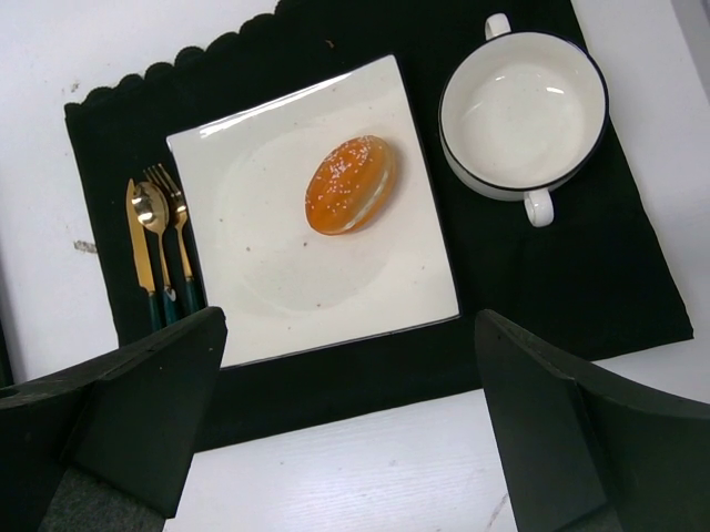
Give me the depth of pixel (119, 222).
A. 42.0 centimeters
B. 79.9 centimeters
A
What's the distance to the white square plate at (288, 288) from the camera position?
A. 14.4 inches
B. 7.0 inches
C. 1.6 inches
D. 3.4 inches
A
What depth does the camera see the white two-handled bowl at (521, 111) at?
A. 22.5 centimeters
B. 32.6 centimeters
B
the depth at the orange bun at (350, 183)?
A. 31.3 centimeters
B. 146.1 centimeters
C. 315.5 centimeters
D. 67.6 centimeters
A
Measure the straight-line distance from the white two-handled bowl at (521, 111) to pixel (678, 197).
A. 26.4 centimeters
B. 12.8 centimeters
B
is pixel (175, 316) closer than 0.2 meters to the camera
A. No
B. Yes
A
